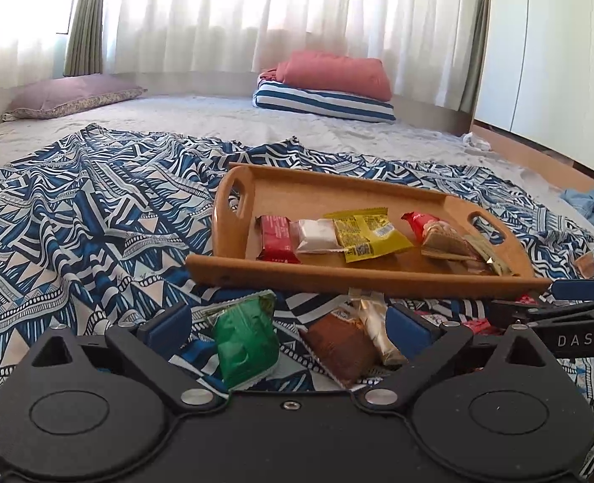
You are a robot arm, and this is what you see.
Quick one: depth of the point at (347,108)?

~1272 mm

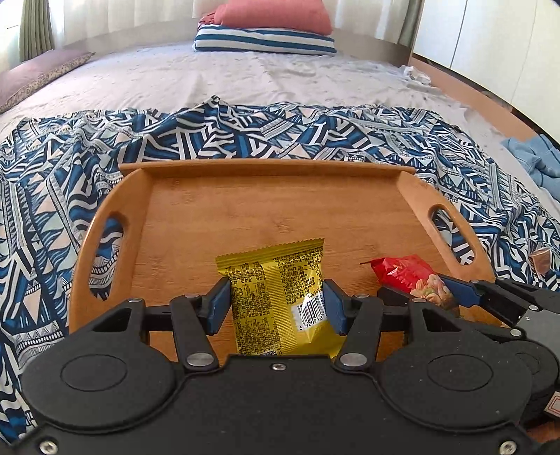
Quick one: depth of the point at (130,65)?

~736 mm

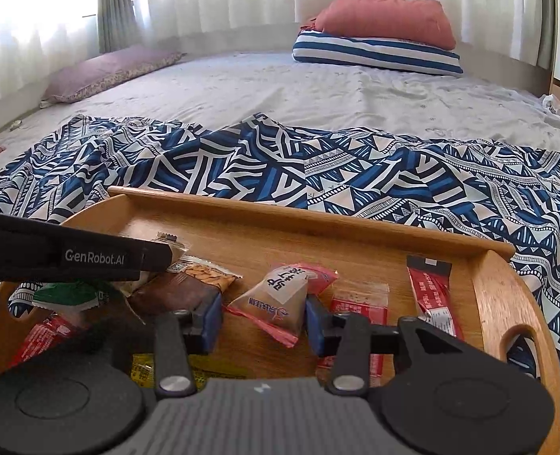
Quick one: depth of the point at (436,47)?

~845 mm

